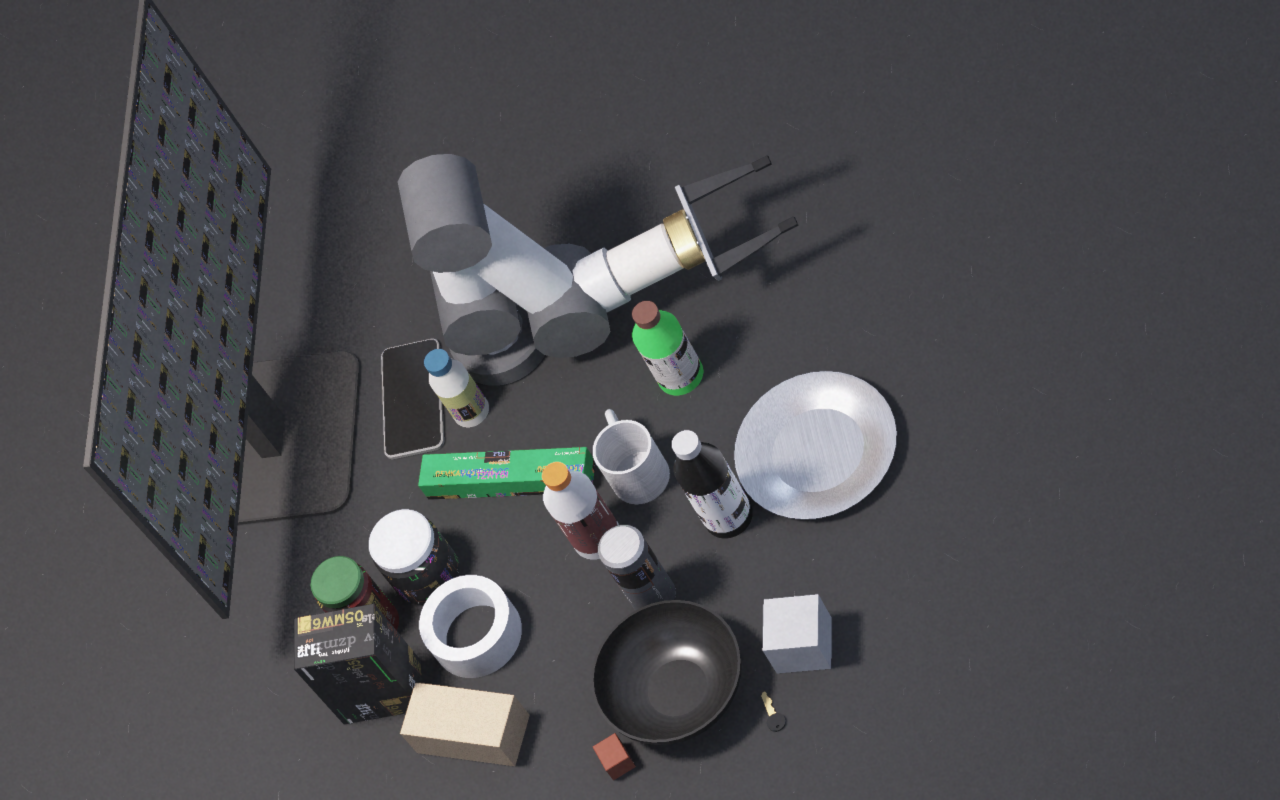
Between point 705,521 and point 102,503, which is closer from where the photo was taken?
point 705,521

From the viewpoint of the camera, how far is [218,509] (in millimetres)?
3854

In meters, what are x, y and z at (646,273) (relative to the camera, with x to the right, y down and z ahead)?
(0.008, -0.147, 3.951)

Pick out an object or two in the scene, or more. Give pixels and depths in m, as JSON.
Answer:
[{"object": "block", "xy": [797, 634], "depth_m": 3.711}, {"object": "key", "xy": [773, 716], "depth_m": 3.738}]

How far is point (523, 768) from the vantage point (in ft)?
12.467

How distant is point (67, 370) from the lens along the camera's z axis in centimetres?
425.7

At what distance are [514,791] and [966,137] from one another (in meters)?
0.945

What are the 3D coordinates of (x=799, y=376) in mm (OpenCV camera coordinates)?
(183, -27, 3921)

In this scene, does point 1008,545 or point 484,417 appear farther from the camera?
point 484,417

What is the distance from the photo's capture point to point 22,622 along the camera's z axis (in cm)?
409.2

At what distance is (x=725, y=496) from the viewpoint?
379.5 cm

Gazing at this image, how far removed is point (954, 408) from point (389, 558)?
66.3 centimetres

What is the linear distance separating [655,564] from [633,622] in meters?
0.075

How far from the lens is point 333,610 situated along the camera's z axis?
3.843 m

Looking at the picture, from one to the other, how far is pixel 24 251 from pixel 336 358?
503 mm

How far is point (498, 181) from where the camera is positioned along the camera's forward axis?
4204 mm

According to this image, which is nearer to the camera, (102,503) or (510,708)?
(510,708)

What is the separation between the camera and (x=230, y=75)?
4.413 m
